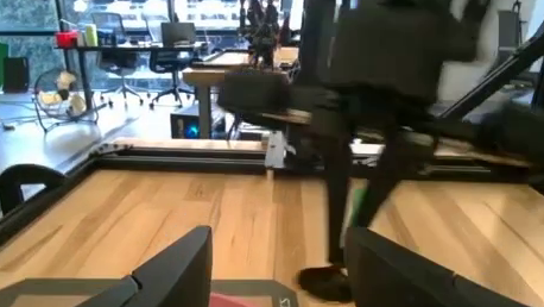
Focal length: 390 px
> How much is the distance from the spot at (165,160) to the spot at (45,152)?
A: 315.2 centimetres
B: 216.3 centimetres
A
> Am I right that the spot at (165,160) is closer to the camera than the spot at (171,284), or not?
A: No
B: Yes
A
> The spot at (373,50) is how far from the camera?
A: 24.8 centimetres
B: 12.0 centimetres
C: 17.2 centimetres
C
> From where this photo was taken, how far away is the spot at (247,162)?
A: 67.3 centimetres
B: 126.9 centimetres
A
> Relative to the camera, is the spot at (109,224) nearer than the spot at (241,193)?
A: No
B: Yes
B
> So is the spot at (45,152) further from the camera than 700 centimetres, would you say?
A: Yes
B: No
B
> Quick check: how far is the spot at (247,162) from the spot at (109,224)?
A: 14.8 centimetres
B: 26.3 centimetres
B
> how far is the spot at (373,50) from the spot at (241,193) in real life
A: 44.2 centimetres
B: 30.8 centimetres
A
